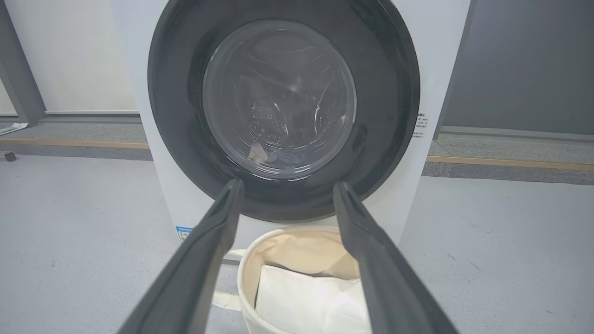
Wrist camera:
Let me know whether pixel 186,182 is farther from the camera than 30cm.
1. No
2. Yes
2. Yes
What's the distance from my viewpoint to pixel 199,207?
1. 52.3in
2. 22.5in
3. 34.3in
2. 22.5in
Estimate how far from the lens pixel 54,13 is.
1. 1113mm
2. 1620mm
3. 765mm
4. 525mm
1. 1113mm
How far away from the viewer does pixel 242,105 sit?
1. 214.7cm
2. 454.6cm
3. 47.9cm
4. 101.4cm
3. 47.9cm
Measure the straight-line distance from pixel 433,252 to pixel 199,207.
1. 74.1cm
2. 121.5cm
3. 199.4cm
1. 74.1cm
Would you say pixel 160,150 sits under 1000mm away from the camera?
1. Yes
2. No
1. Yes
